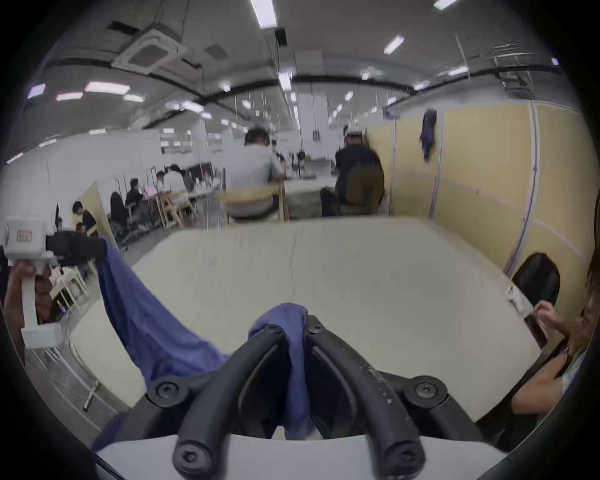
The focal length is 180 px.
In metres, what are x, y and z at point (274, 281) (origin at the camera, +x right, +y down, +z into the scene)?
(-0.094, 0.153, 0.638)

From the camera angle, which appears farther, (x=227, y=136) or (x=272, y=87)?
(x=227, y=136)

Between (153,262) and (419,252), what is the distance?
1438 mm

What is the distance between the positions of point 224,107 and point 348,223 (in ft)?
25.49

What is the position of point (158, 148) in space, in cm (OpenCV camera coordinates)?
(-525.2, -338.3, 457.1)

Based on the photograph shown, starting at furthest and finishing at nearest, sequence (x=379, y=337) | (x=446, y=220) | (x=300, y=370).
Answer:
(x=446, y=220) → (x=379, y=337) → (x=300, y=370)

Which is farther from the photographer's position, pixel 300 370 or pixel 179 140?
pixel 179 140

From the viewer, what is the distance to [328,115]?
5448mm

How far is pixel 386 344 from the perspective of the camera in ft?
1.20

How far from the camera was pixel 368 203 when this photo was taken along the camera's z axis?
157.1cm

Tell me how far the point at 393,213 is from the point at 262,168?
1.89m

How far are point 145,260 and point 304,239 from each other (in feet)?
3.32

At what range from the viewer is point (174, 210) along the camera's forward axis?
9.099 ft

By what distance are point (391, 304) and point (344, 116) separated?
733.4cm

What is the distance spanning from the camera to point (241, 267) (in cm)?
74.1

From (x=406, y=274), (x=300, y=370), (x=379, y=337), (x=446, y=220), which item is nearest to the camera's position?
(x=300, y=370)

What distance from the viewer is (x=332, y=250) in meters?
0.80

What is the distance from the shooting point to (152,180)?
3884mm

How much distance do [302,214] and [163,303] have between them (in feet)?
6.04

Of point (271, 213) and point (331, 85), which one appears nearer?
point (271, 213)

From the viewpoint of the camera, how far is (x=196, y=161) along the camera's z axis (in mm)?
6291

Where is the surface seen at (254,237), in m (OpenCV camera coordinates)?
(-0.263, -0.017, 1.004)

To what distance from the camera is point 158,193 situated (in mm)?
2704
